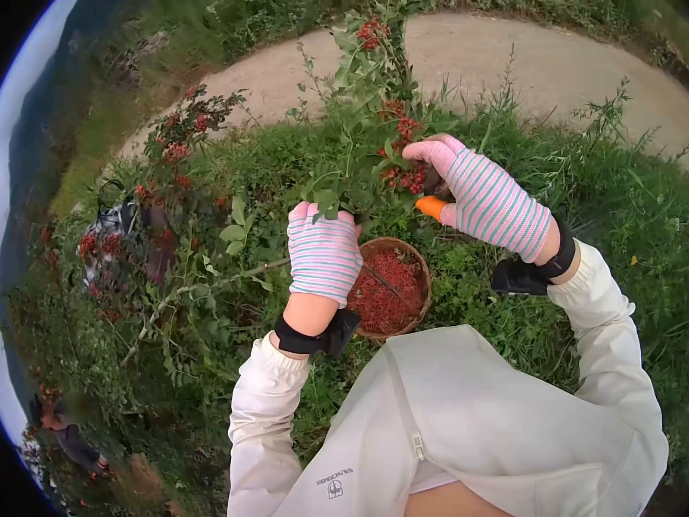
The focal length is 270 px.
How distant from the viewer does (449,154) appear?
201mm

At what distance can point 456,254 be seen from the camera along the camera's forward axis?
41.42 inches

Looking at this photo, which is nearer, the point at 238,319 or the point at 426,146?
the point at 426,146

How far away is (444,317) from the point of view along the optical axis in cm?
118.7

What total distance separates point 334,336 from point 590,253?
0.313 meters

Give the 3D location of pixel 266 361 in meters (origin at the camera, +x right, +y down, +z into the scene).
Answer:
(-0.094, 0.121, 0.288)

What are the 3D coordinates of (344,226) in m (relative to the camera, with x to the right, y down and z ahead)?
(0.000, -0.035, 0.294)

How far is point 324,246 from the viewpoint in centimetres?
28.6

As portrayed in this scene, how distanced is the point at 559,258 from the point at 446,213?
123 mm

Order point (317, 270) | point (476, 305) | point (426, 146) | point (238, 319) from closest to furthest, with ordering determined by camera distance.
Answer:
point (426, 146)
point (317, 270)
point (476, 305)
point (238, 319)

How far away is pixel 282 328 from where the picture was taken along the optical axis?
0.976ft

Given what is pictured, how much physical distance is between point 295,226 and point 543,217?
0.260 m

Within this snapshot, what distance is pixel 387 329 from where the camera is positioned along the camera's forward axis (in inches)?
46.50

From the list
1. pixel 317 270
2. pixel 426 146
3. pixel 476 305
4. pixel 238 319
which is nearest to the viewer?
pixel 426 146

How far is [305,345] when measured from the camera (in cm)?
29.2

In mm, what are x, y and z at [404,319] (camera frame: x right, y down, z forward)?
(272, 283, 1171)

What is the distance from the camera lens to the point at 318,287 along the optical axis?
0.959 feet

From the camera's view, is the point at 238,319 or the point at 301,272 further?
the point at 238,319

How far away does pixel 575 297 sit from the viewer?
0.664 feet

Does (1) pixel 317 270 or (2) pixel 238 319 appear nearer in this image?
(1) pixel 317 270

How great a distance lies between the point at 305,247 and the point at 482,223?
0.185m

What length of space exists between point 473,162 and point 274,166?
4.249 feet

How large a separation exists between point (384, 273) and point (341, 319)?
2.959 feet
